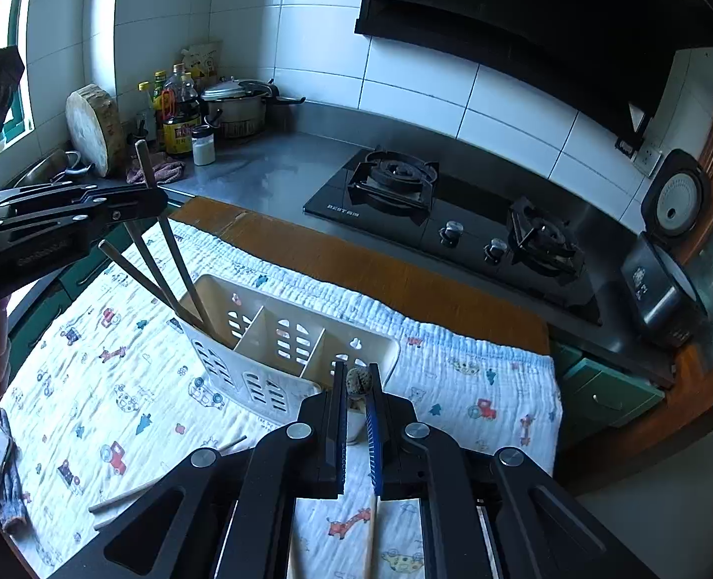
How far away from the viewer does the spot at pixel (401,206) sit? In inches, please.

28.0 inches

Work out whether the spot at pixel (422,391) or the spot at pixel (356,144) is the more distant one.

the spot at pixel (356,144)

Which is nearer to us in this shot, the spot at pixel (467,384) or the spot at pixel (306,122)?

the spot at pixel (467,384)

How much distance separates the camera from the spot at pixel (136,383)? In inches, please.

12.1 inches

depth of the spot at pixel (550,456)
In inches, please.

12.8 inches

